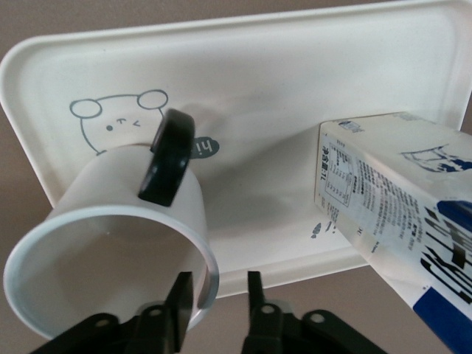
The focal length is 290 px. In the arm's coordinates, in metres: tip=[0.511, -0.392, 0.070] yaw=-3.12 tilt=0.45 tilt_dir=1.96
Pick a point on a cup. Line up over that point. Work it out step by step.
Cup: at (108, 252)
Spot straight below the gripper: (209, 214)
Error right in the picture ≈ -0.073 m
Error up in the picture ≈ -0.004 m
Picture right, in the arm's axes = (cos(yaw), sin(yaw)) = (cos(-3.12), sin(-3.12)) = (-1.000, -0.022)
Picture up, in the arm's axes = (-sin(yaw), cos(yaw)) = (0.022, -1.000)
Move = error right * picture right + error up * picture up = -0.073 * (-1.000, -0.022) + (-0.004) * (0.022, -1.000) = (0.073, 0.006) m
Goal = tip + move = (0.511, -0.392) + (0.073, 0.006) = (0.584, -0.386) m
Length of the move = sqrt(0.073^2 + 0.006^2) = 0.073 m
Lined up already (within 0.02 m)? 0.073 >= 0.02, so no
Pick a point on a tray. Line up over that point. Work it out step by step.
Tray: at (258, 80)
Spot straight below the gripper: (209, 214)
Error right in the picture ≈ 0.039 m
Error up in the picture ≈ 0.101 m
Picture right, in the arm's axes = (cos(yaw), sin(yaw)) = (cos(-3.12), sin(-3.12)) = (-1.000, -0.022)
Picture up, in the arm's axes = (-sin(yaw), cos(yaw)) = (0.022, -1.000)
Move = error right * picture right + error up * picture up = 0.039 * (-1.000, -0.022) + 0.101 * (0.022, -1.000) = (-0.037, -0.102) m
Goal = tip + move = (0.511, -0.392) + (-0.037, -0.102) = (0.474, -0.494) m
Length of the move = sqrt((-0.037)^2 + (-0.102)^2) = 0.109 m
Lined up already (within 0.02 m)? 0.109 >= 0.02, so no
